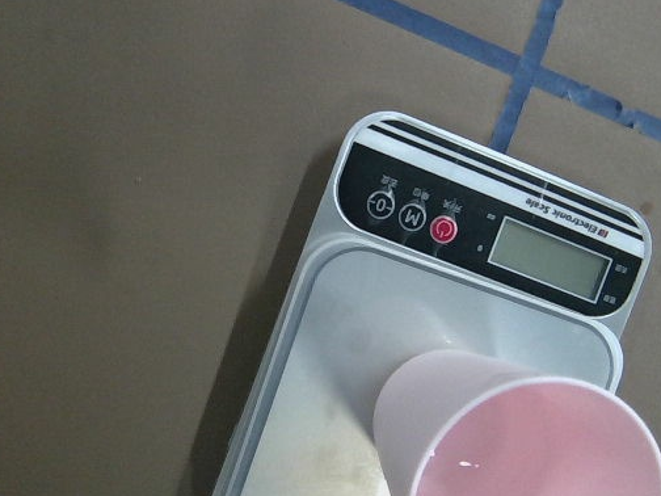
Q1. How do the point at (537, 49) and the point at (228, 483) compare, which is closer to the camera? Answer in a sentence.
A1. The point at (228, 483) is closest.

Q2. distance camera the point at (66, 53)
[cm] Roughly is fine. Tell me briefly.
A2. 25cm or so.

Q3. Looking at this photo, is the point at (575, 147) farther from the camera than the point at (388, 362)? (yes/no)
A3. Yes

